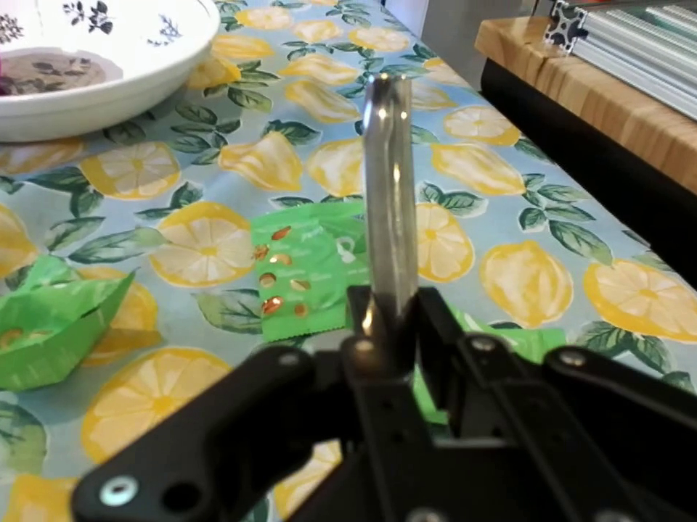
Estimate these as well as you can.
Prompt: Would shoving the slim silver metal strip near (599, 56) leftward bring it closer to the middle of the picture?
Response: Yes

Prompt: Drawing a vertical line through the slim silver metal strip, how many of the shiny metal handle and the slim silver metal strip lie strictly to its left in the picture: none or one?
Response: One

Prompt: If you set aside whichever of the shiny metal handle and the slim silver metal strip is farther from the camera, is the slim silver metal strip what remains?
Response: No

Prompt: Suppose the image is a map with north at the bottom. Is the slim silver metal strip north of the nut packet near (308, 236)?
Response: No

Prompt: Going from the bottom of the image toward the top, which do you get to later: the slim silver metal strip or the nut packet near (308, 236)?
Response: The slim silver metal strip

